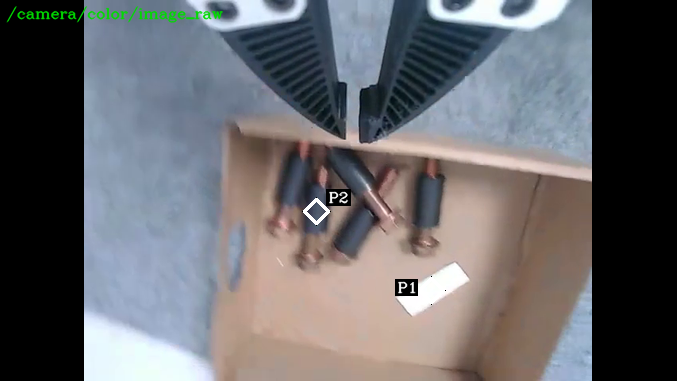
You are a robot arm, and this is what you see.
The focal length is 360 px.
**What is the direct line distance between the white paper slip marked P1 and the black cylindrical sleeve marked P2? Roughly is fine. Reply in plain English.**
The distance is about 11 cm.

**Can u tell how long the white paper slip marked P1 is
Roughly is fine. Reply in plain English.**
About 5 cm, I think.

